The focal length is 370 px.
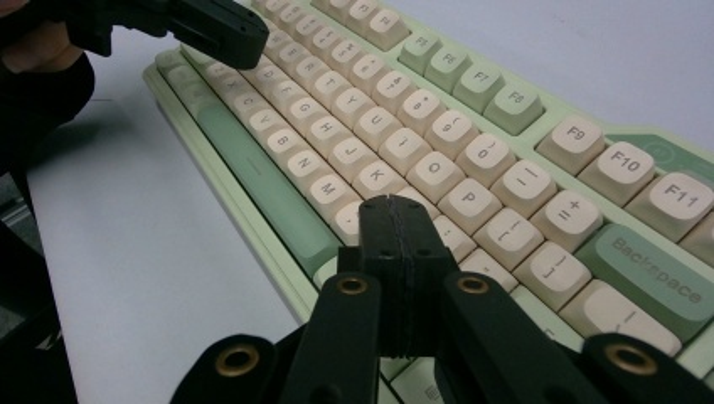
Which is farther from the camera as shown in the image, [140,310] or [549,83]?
[549,83]

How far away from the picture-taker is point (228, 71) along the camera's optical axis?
21.2 cm

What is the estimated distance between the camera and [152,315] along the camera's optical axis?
0.169m

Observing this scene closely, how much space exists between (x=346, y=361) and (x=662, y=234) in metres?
0.126

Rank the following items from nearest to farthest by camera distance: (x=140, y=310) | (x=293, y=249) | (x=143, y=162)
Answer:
(x=293, y=249), (x=140, y=310), (x=143, y=162)

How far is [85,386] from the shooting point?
15.6 cm

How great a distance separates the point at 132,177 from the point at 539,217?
22.0 centimetres

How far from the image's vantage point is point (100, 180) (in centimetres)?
22.3

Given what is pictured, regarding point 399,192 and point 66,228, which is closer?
point 399,192

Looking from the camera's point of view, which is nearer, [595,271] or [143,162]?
[595,271]

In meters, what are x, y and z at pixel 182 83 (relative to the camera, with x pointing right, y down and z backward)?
(-0.102, -0.070, -0.214)

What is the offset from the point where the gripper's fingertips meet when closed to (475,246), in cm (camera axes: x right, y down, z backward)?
(3.5, 1.0, -2.1)

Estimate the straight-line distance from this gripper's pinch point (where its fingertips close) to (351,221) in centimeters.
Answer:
3.4

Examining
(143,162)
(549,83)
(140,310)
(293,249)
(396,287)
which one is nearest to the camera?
(396,287)

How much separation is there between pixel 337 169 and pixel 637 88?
0.542 feet

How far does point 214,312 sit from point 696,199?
0.611 feet

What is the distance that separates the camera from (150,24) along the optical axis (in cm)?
16.1

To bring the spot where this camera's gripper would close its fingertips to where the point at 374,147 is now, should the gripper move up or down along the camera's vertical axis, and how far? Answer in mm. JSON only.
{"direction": "up", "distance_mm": 31}

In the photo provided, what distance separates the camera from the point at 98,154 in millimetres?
236

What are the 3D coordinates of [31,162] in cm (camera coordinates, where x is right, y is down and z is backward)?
(-21.7, -2.6, -24.2)

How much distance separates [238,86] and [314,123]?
0.194 feet

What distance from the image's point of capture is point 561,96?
7.74 inches

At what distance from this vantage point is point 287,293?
0.464ft

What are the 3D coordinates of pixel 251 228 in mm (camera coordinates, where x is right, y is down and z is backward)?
(-46, 12, -161)

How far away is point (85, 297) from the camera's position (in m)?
0.180

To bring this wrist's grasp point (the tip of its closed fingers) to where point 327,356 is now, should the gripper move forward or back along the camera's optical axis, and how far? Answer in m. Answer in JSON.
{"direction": "back", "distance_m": 0.060}
